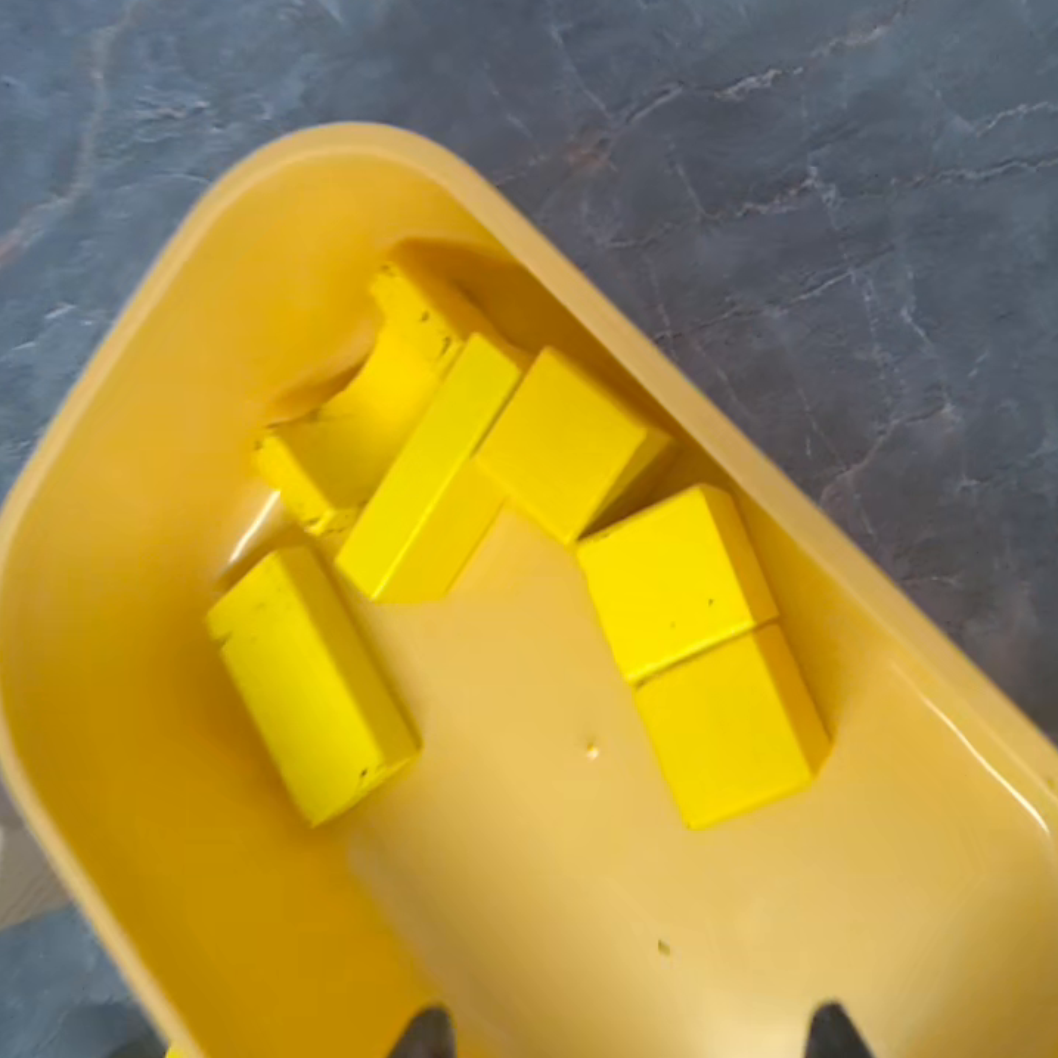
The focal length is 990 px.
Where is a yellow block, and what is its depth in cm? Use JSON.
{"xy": [291, 647], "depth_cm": 25.1}
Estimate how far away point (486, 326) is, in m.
0.23
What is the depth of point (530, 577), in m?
0.24
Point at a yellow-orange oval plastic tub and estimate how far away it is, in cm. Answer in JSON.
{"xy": [635, 953], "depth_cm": 23.5}
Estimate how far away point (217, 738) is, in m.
0.25
